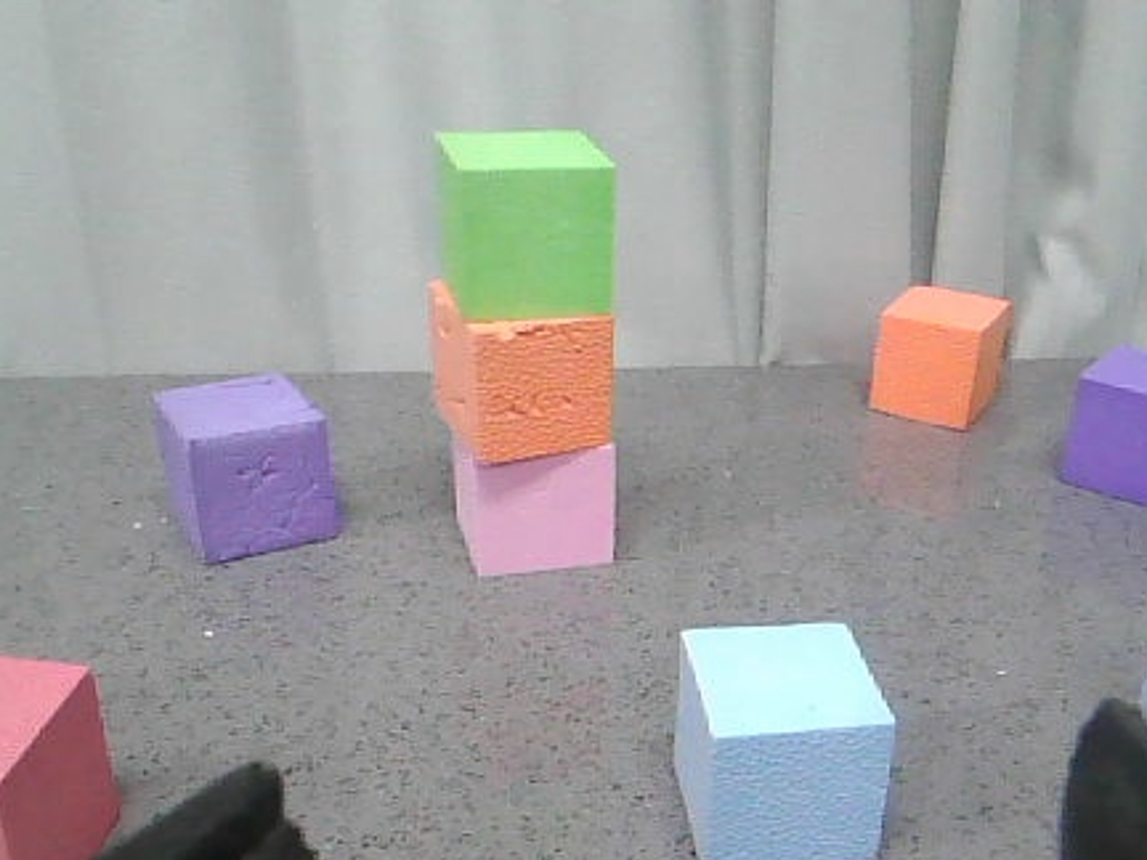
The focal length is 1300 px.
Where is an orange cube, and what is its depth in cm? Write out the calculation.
Position in the image: (943, 338)
Endpoints: (926, 419), (952, 289)
Apparent size = sqrt((952 - 926)**2 + (419 - 289)**2) = 133 px
True size ~ 7.9 cm
Depth = focal length * true size / apparent size = 1300 * 7.9 / 133 = 77.2 cm
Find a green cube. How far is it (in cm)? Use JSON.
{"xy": [524, 197], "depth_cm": 49.7}
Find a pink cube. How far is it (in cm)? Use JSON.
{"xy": [532, 516], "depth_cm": 56.9}
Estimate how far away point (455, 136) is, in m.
0.53
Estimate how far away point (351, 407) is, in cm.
72.5
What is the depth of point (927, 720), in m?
0.51
